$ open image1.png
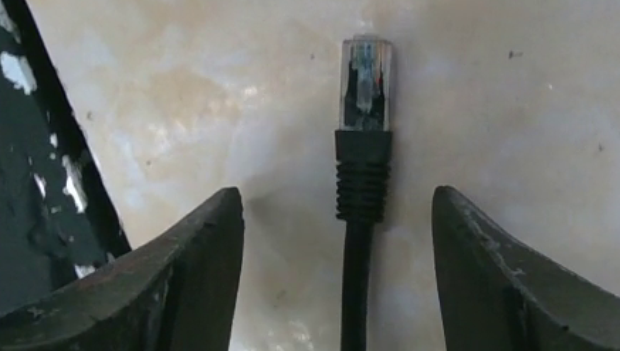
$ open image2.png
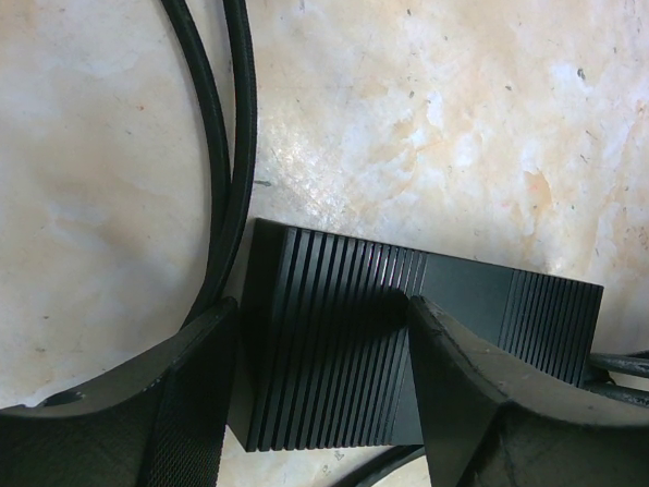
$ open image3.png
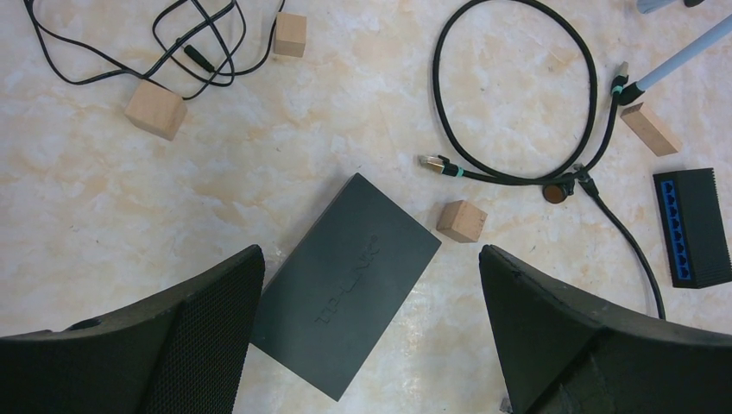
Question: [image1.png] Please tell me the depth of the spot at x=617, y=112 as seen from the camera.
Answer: ~14.1 centimeters

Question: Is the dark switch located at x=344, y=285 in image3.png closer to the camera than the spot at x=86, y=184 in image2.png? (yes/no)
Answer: No

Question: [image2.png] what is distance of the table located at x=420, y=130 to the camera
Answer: ~17.7 centimeters

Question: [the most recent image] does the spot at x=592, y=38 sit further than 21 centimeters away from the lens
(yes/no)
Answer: Yes

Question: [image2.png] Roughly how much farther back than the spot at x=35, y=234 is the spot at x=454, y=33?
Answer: ~5.1 centimeters

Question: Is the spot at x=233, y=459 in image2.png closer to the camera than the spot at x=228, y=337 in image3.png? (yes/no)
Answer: No

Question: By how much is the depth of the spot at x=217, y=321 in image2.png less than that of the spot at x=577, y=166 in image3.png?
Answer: 29.9 centimeters

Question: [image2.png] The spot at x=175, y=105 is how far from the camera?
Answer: ~14.0 centimeters

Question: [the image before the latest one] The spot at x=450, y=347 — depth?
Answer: ~10.2 centimeters

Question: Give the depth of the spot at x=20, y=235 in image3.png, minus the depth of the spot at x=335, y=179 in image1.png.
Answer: 10.9 centimeters

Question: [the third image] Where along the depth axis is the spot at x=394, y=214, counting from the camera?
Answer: ~32.5 centimeters

